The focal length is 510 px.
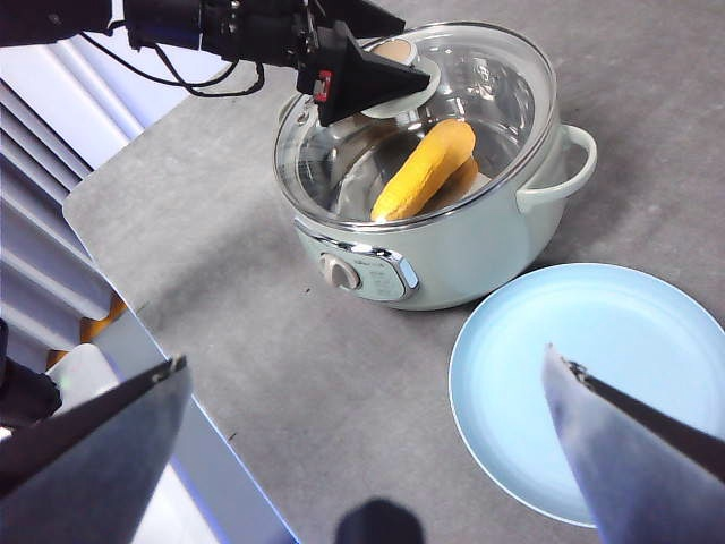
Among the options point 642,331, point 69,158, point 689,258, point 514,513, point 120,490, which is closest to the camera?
point 120,490

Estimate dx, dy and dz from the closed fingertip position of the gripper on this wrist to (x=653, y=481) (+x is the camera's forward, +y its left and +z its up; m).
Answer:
(-0.042, -0.051, -0.012)

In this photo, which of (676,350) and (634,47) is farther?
(634,47)

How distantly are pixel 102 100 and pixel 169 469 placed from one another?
1.197 meters

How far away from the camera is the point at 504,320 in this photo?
1.419ft

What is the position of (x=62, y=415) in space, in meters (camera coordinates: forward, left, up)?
(0.095, 0.057, -0.027)

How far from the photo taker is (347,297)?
51.3cm

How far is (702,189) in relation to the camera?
1.488ft

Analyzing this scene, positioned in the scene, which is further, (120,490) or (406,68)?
(406,68)

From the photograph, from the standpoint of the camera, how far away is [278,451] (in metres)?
0.442

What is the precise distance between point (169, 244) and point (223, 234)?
0.077m

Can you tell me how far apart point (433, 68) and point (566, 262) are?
20.5cm

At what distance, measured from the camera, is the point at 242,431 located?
0.463 m

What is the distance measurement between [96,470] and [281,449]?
371 millimetres

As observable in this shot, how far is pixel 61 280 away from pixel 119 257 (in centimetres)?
103.6

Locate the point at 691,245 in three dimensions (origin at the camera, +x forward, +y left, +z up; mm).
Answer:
(429, -267, 21)

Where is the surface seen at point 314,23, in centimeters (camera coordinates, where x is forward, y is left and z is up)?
(37.4, 4.2, 18.0)

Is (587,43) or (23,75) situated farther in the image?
(23,75)

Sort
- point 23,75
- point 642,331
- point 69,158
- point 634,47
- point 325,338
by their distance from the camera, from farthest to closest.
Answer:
point 69,158 → point 23,75 → point 634,47 → point 325,338 → point 642,331

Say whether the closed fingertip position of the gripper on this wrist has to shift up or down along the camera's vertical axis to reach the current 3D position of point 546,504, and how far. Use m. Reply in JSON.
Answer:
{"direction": "down", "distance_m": 0.133}

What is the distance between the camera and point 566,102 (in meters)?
0.565

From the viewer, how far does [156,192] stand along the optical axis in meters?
0.719

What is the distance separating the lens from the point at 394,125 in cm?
51.4

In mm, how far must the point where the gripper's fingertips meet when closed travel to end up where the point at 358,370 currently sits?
335

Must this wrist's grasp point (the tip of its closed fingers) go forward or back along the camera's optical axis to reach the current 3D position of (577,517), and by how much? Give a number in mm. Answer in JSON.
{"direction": "forward", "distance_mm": 202}

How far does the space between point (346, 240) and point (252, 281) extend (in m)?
0.212

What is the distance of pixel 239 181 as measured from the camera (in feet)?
2.213
